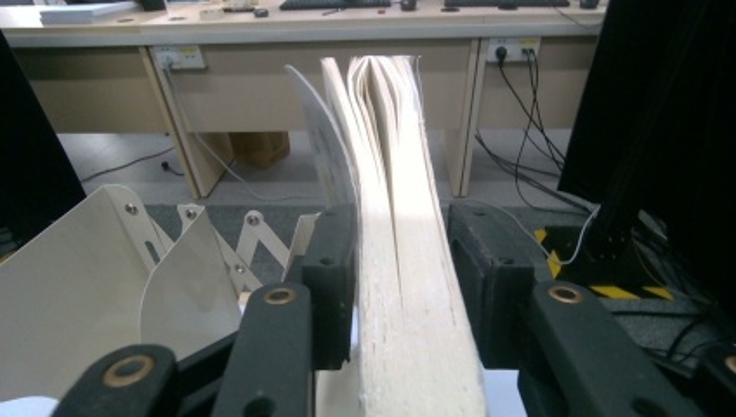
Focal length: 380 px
The photo places point (23, 358) at a depth of 0.22 m.
Out of point (56, 336) and point (440, 119), closest to the camera is point (56, 336).
Looking at point (172, 339) and point (573, 75), the camera sits closer to point (172, 339).
distance from point (164, 19) to point (23, 358) is roughly 1.52 m
